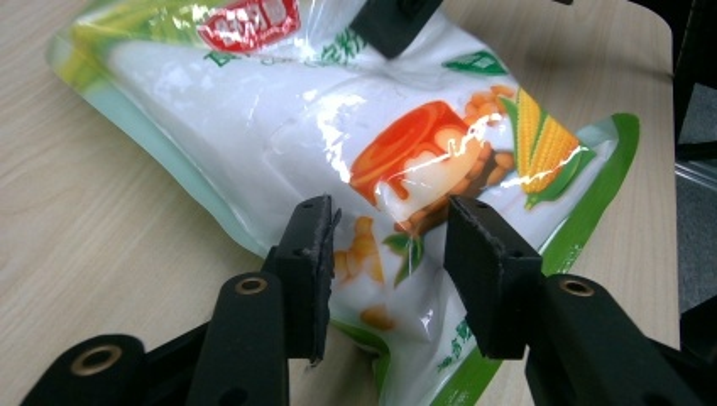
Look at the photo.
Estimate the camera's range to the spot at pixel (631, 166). Estimated at 18.2 centimetres.
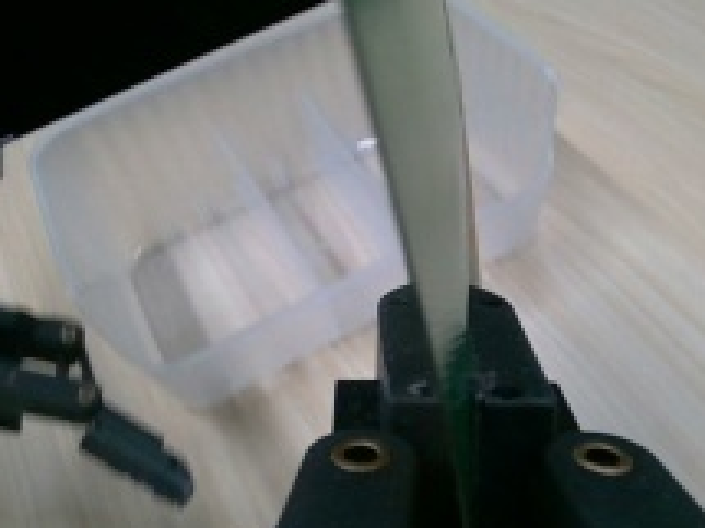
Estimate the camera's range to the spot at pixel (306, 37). Estimated at 39.2 centimetres.
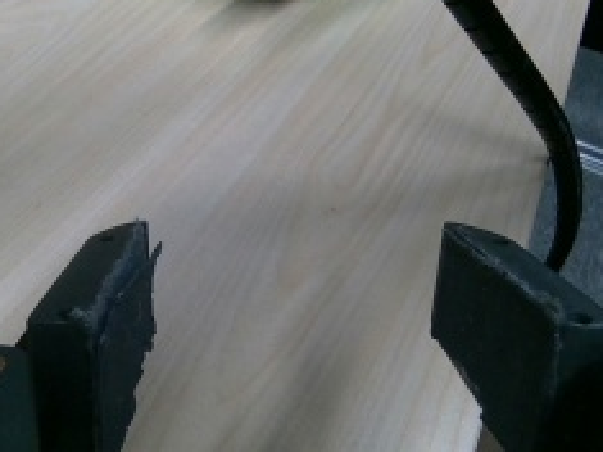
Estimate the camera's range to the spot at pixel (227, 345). Estimated at 16.4 centimetres.
